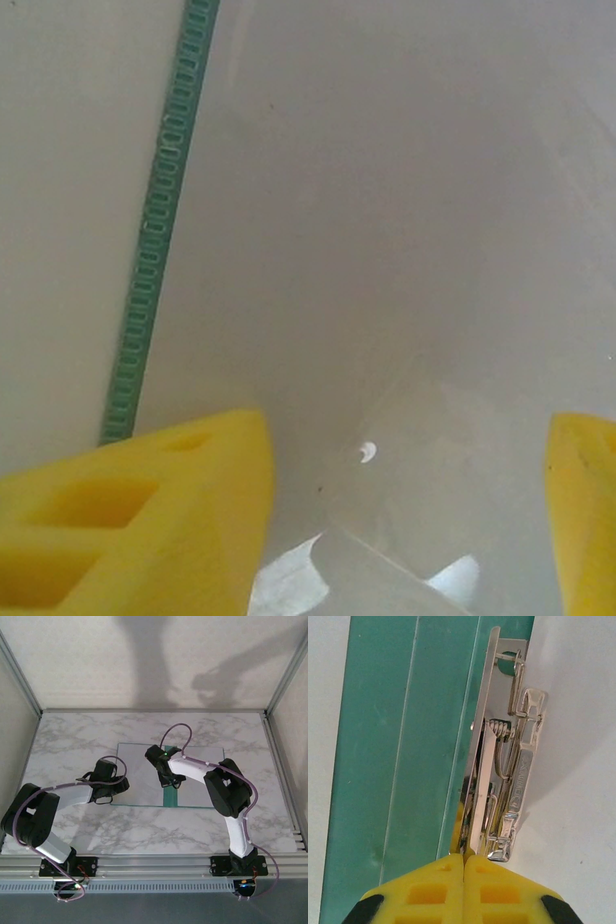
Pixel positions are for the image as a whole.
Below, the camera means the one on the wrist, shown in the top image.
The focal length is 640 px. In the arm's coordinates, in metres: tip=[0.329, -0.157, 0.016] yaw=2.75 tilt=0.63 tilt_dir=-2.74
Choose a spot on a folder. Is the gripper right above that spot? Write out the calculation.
Folder: pixel (177, 170)
Going straight down, the gripper lands at: (393, 432)
Offset right in the image ≈ -0.031 m
Offset up in the image ≈ 0.040 m
Image right, in the arm's axes = (cos(yaw), sin(yaw)) = (cos(2.75), sin(2.75)) = (-0.924, 0.382)
Image up, in the arm's axes = (-sin(yaw), cos(yaw)) = (-0.382, -0.924)
Move = offset right × image right + offset up × image up = -0.031 × (-0.924, 0.382) + 0.040 × (-0.382, -0.924) = (0.013, -0.049) m
Goal = tip + move = (0.329, -0.157) + (0.013, -0.049) = (0.342, -0.206) m
Distance to move = √(0.013² + (-0.049)²) = 0.051 m
Lined up (within 0.02 m)? 0.051 ≥ 0.02, so no
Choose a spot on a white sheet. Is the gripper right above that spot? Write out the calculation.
White sheet: pixel (417, 184)
Going straight down, the gripper lands at: (393, 432)
Offset right in the image ≈ 0.006 m
Offset up in the image ≈ 0.039 m
Image right, in the arm's axes = (cos(yaw), sin(yaw)) = (cos(2.75), sin(2.75)) = (-0.924, 0.382)
Image up, in the arm's axes = (-sin(yaw), cos(yaw)) = (-0.382, -0.924)
Move = offset right × image right + offset up × image up = 0.006 × (-0.924, 0.382) + 0.039 × (-0.382, -0.924) = (-0.020, -0.034) m
Goal = tip + move = (0.329, -0.157) + (-0.020, -0.034) = (0.309, -0.191) m
Distance to move = √((-0.020)² + (-0.034)²) = 0.039 m
Lined up (within 0.02 m)? 0.039 ≥ 0.02, so no
